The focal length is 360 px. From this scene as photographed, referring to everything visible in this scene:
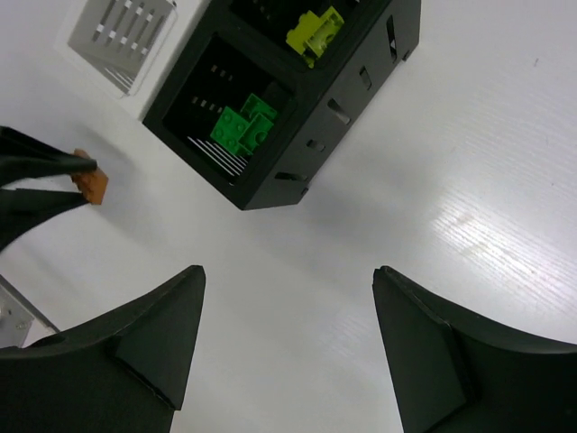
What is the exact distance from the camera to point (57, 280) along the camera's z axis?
1.582 feet

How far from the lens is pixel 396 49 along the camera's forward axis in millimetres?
276

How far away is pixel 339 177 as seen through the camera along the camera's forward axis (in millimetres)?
353

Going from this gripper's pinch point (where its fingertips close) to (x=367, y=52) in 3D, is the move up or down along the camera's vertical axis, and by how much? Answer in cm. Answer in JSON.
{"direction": "up", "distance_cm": 13.3}

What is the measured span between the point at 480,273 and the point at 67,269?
50.2cm

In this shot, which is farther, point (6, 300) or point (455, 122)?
point (6, 300)

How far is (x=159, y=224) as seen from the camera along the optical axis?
0.423 meters

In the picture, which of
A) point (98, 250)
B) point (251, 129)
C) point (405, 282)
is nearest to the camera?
point (405, 282)

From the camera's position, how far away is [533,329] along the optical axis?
0.312 metres

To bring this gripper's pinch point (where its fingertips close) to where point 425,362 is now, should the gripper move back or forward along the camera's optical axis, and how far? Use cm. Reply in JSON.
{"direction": "back", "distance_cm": 5.6}

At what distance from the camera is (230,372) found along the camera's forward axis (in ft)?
1.347

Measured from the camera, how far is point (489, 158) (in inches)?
12.25

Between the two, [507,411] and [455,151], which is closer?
[507,411]

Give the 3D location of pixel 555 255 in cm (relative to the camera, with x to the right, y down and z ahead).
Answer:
(22.5, 3.0, 30.2)

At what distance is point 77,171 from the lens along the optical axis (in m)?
0.338

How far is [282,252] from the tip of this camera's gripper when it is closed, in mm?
230

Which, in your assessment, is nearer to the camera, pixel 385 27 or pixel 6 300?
pixel 385 27

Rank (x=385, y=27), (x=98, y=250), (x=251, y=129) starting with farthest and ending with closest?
(x=98, y=250) > (x=251, y=129) > (x=385, y=27)

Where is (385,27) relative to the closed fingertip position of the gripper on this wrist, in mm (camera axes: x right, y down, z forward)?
(61, -146, 78)

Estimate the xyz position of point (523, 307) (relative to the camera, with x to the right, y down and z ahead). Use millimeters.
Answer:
(204, 77, 313)

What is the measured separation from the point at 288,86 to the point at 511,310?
10.82 inches

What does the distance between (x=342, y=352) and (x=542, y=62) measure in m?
0.320

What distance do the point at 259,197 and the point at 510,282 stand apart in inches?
9.38

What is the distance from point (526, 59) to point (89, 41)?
0.366 m

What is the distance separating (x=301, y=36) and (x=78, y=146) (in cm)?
32.9

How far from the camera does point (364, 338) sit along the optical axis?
35.9cm

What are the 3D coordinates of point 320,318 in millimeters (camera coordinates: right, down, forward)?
(27, 103, 372)
